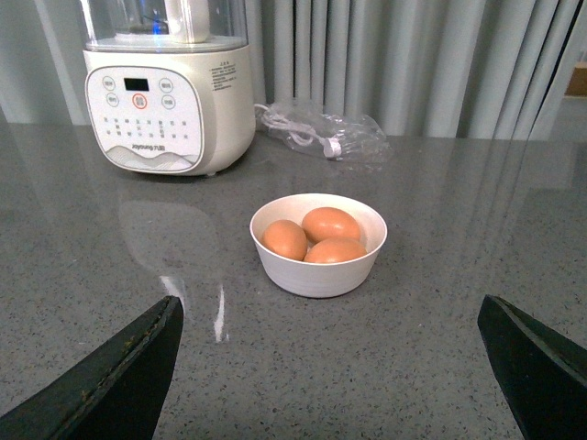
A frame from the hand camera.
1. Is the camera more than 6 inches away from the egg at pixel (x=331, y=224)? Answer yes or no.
yes
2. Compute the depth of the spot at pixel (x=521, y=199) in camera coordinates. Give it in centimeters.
approx. 48 centimeters
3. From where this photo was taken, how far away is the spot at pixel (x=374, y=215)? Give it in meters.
approx. 0.34 meters
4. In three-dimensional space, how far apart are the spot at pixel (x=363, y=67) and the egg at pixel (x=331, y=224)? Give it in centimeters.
approx. 44 centimeters
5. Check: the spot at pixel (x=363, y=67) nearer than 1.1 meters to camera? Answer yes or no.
yes
